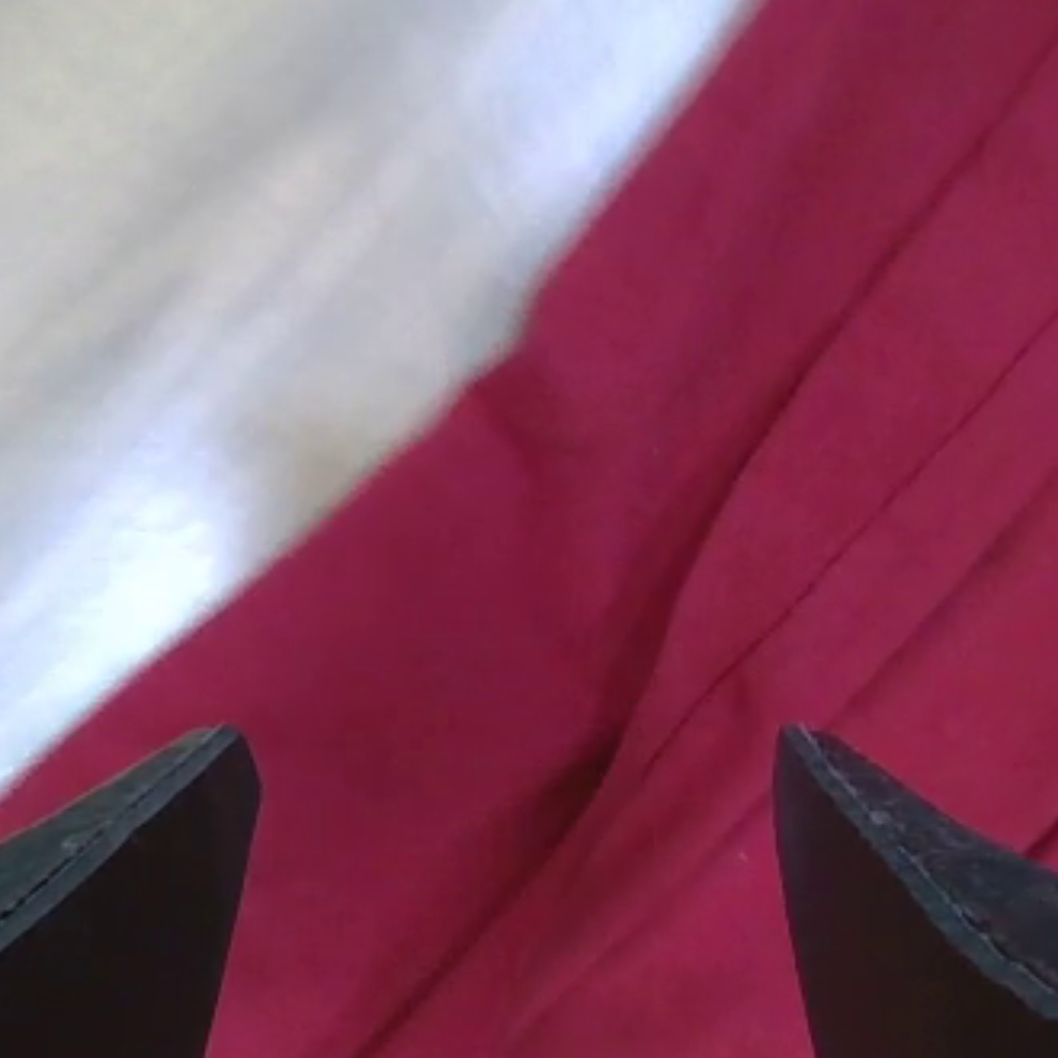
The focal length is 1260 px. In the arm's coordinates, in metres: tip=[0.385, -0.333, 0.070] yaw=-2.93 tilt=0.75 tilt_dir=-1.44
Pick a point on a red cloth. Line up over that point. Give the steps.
Red cloth: at (1046, 402)
Spot straight below the gripper: (502, 679)
Gap right in the image ≈ 0.085 m
Gap up in the image ≈ 0.041 m
Image right, in the arm's axes = (cos(yaw), sin(yaw)) = (cos(-2.93), sin(-2.93)) = (-0.978, -0.210)
Image up, in the arm's axes = (-sin(yaw), cos(yaw)) = (0.210, -0.978)
Move = gap right × image right + gap up × image up = 0.085 × (-0.978, -0.210) + 0.041 × (0.210, -0.978) = (-0.075, -0.058) m
Target = tip + move = (0.385, -0.333) + (-0.075, -0.058) = (0.310, -0.391) m
Distance to move = √((-0.075)² + (-0.058)²) = 0.095 m
Lined up before the move (within 0.02 m)? 0.095 ≥ 0.02, so no
